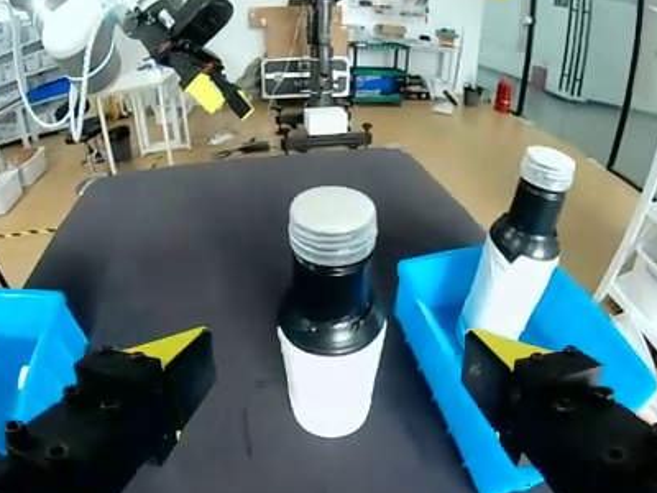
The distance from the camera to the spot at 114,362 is 2.9 inches.
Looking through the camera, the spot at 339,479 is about 8.8 inches away.
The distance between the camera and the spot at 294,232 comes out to 6.0 inches.
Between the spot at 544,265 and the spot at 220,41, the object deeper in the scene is the spot at 220,41.
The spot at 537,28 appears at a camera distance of 113.6 inches.
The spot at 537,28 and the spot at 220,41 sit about 147.5 inches from each other.
